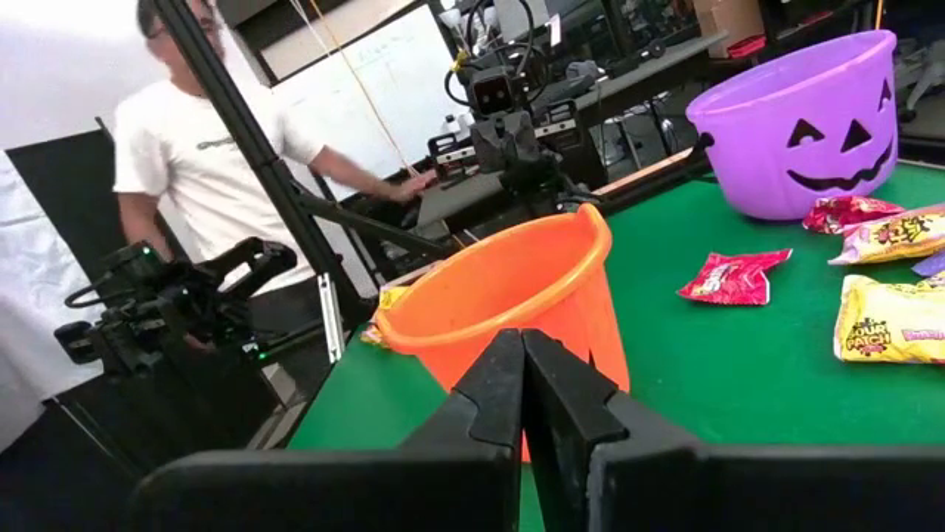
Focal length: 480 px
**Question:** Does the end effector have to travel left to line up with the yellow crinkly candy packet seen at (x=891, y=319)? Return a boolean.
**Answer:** False

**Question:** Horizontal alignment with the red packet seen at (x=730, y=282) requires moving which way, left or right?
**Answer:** Right.

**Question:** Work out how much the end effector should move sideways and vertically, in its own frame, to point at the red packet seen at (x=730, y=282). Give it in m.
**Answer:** Right 0.203 metres; down 0.101 metres.

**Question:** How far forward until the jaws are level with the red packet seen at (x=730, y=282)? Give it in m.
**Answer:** 0.284 metres.

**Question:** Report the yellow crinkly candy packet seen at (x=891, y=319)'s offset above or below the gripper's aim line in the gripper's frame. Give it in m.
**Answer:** Down 0.073 metres.

